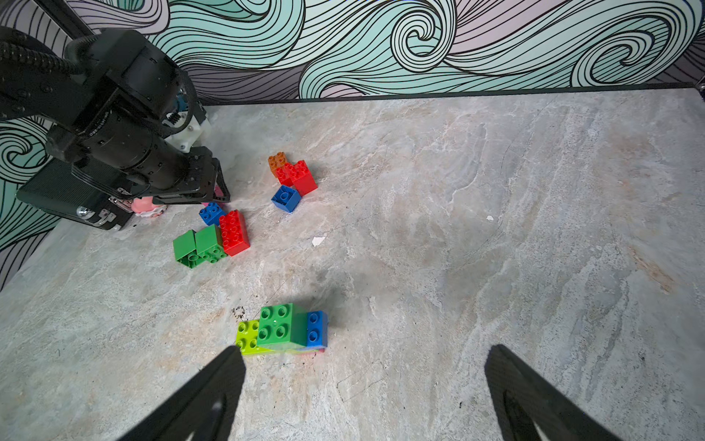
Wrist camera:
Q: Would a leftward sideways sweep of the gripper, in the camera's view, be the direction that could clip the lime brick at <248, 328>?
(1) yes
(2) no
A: (1)
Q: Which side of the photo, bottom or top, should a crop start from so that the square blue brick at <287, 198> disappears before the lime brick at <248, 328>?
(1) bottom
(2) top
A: (2)
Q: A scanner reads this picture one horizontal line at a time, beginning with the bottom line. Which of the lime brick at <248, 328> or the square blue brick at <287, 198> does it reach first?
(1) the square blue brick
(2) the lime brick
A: (2)
